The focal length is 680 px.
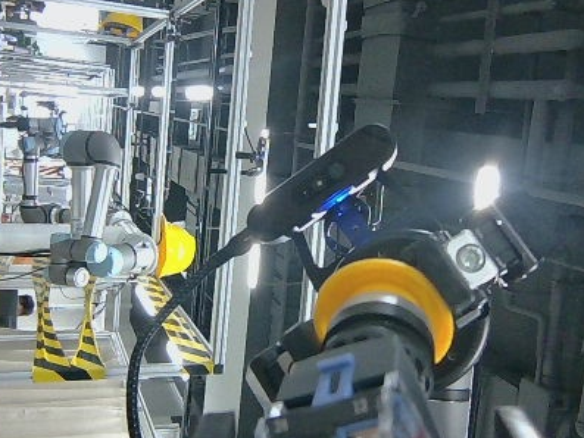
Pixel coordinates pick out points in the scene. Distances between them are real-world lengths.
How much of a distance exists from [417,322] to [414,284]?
0.016 metres

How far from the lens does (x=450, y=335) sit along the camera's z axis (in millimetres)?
279

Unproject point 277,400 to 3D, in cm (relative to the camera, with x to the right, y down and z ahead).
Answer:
(-0.5, 6.6, 25.0)

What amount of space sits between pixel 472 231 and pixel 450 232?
0.033ft

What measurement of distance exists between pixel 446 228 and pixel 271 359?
0.090 metres

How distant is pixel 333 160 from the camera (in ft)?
1.138

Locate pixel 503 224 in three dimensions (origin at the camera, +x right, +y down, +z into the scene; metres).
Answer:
(0.079, 0.002, 0.253)

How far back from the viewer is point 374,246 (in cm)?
30.2

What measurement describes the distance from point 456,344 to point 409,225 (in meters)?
0.062

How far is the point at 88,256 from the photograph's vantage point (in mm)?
2436

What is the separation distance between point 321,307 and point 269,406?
4.4cm

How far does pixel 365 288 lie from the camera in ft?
0.897

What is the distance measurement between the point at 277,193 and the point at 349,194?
0.131 feet

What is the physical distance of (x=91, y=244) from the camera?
2.437 metres

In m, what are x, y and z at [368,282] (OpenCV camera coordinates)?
(0.031, 0.026, 0.275)

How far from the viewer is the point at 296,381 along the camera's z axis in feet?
0.800

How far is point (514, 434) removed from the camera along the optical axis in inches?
5.56

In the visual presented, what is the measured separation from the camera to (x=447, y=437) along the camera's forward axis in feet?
1.265
